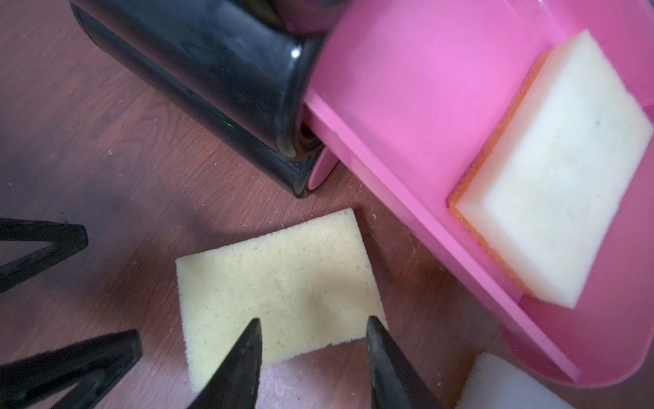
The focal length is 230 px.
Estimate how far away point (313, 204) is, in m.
0.17
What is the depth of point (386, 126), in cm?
10.7
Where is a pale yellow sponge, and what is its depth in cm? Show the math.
Pixel: (294, 277)
Edge pixels: (182, 326), (371, 270)
Size in the image = √((371 - 182)² + (326 - 270)²) = 197 px
Physical size ≈ 11.5 cm
Distance from the camera = focal length · physical size / size in the image = 230 · 11.5 / 197 = 13.4 cm
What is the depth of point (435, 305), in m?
0.15
